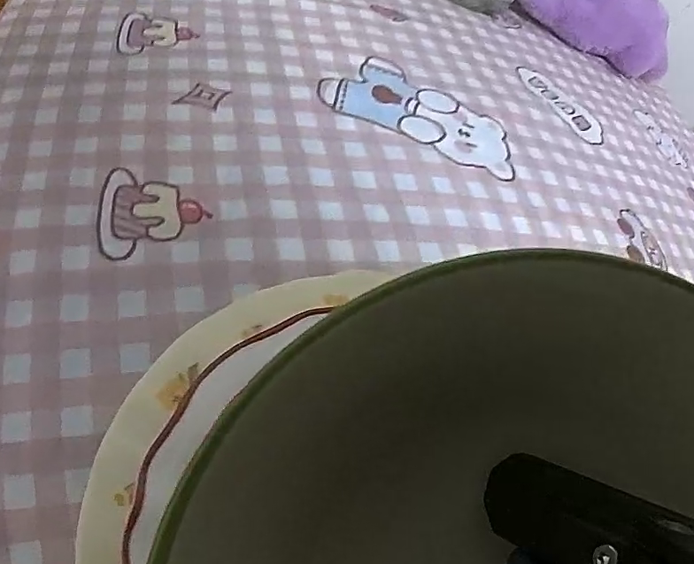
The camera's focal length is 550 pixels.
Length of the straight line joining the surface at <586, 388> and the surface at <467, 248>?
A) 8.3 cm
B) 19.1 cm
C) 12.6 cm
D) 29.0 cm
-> B)
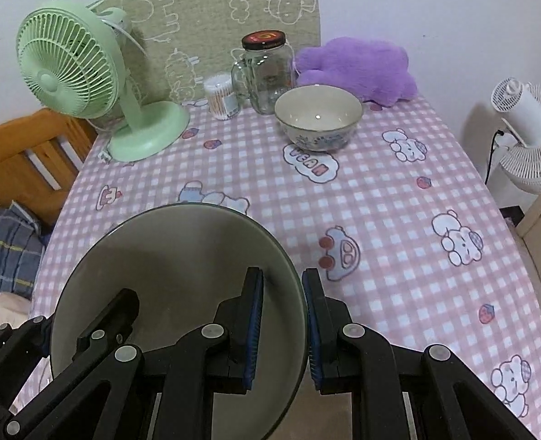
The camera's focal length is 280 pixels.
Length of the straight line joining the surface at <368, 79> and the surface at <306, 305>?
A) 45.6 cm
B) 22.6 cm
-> A)
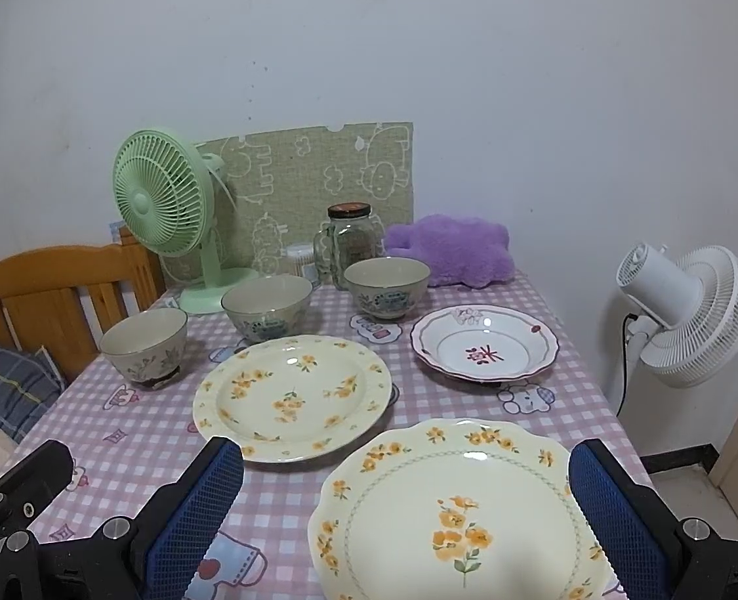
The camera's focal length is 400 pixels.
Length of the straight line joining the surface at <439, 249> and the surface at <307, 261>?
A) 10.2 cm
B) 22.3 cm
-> B)
